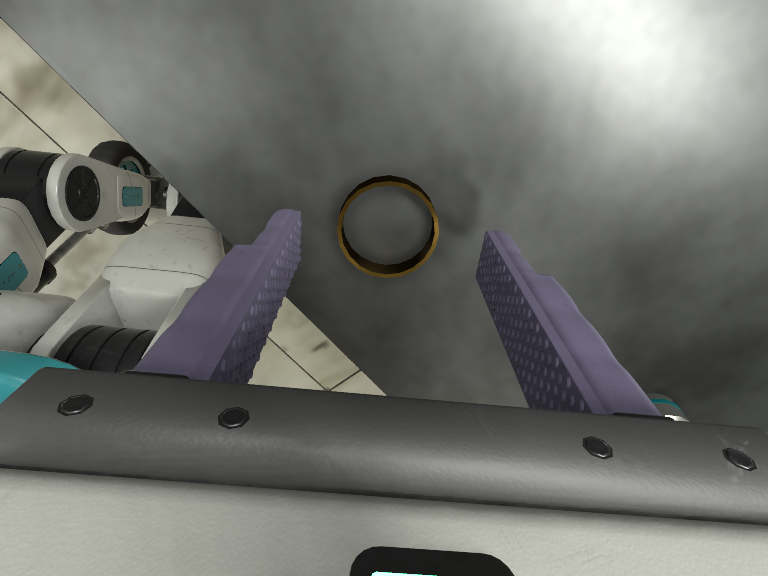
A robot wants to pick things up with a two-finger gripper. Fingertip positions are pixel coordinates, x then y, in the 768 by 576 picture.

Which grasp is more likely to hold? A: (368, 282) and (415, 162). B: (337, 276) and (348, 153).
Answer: A

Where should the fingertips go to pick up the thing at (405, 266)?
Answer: [[316, 227], [458, 223]]

